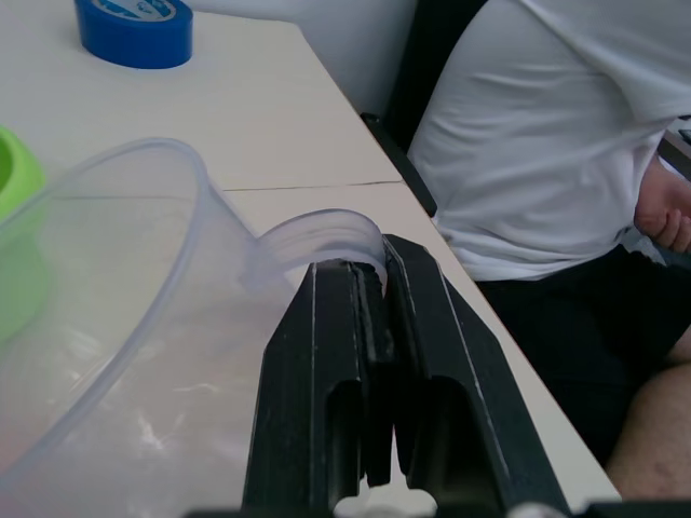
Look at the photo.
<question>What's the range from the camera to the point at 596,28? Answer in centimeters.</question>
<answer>It's about 48.3 cm away.</answer>
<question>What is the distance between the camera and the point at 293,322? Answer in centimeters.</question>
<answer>It's about 6.5 cm away.</answer>
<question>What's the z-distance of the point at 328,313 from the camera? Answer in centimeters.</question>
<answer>6.5 cm.</answer>
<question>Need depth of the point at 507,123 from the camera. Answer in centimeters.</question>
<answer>59.5 cm from the camera.</answer>
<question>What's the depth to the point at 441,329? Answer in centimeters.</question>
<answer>About 6.4 cm.</answer>
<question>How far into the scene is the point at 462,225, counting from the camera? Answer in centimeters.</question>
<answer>It's roughly 68.7 cm from the lens.</answer>
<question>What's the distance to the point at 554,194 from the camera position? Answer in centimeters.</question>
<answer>The camera is 60.5 cm from the point at 554,194.</answer>
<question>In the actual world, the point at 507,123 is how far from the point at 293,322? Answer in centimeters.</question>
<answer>roughly 61.2 cm</answer>
